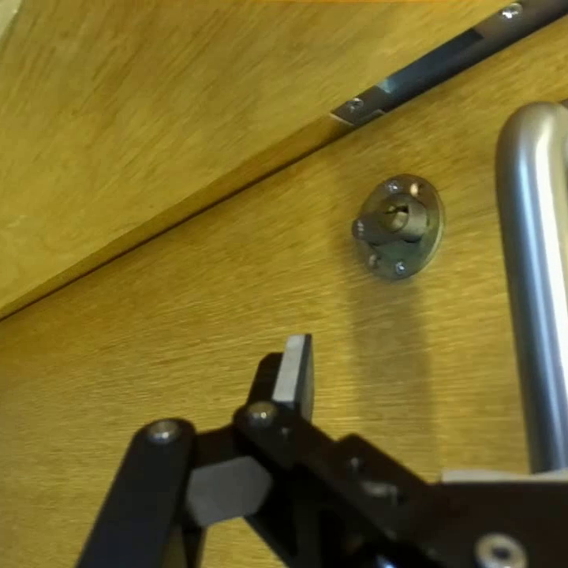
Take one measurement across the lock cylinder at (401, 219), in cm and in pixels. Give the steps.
True size ~ 4.6 cm
Edges: (376, 274), (421, 178)
Apparent size = sqrt((421 - 376)**2 + (274 - 178)**2) = 106 px
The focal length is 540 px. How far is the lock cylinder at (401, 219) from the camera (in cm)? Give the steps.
Distance = focal length * true size / apparent size = 540 * 4.6 / 106 = 23.4 cm
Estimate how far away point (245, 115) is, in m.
0.228
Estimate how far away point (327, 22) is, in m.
0.179
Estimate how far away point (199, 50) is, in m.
0.185
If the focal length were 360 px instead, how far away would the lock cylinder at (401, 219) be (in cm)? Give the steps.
Distance = focal length * true size / apparent size = 360 * 4.6 / 106 = 15.6 cm
